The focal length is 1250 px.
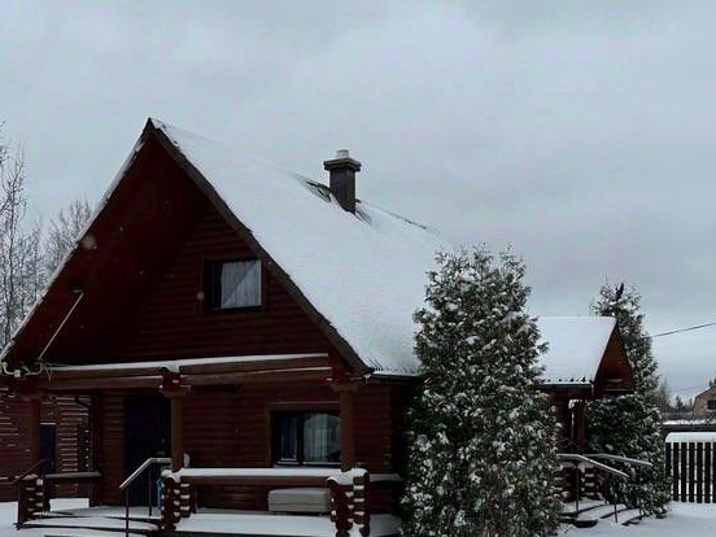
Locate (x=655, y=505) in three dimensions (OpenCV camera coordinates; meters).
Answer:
(5.26, 4.23, 23.41)

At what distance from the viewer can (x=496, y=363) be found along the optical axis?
1747 cm

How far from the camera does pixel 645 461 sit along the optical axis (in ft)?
76.5

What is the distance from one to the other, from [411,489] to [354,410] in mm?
1933

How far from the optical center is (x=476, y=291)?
1788 centimetres

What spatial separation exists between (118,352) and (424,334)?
5.90 meters

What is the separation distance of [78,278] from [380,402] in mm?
5137

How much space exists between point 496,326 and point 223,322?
189 inches

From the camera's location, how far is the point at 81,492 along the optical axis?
3045cm

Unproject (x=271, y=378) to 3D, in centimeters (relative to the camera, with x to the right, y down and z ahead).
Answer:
(-126, 160, 1832)

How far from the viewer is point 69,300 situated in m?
19.9

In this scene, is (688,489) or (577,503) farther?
(688,489)

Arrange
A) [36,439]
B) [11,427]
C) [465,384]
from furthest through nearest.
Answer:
1. [11,427]
2. [36,439]
3. [465,384]

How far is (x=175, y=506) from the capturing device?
18.9 meters

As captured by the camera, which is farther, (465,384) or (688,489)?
(688,489)

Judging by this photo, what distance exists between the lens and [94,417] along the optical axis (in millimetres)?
22404

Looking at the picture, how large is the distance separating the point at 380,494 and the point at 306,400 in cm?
211

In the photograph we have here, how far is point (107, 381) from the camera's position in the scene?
19.7 m

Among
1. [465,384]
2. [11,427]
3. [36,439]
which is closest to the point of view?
[465,384]

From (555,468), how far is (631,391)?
5860 mm

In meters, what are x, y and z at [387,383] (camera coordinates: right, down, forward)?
(0.41, 1.67, 18.48)

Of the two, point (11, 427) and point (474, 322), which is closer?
point (474, 322)

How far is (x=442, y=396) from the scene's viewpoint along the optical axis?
17523 mm
